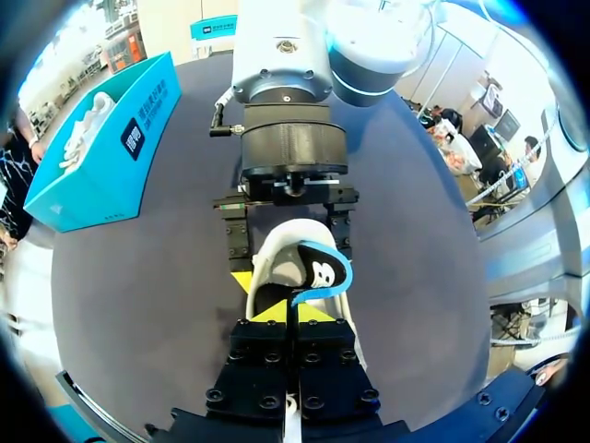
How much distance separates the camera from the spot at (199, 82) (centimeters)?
38.6 cm.
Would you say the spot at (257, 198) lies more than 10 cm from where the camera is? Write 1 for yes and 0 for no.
1
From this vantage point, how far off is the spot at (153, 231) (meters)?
0.230 m.
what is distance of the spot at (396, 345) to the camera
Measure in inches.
8.0 in.
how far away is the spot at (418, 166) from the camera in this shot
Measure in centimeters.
33.1 cm.
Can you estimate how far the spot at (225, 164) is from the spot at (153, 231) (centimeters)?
15.0 cm.
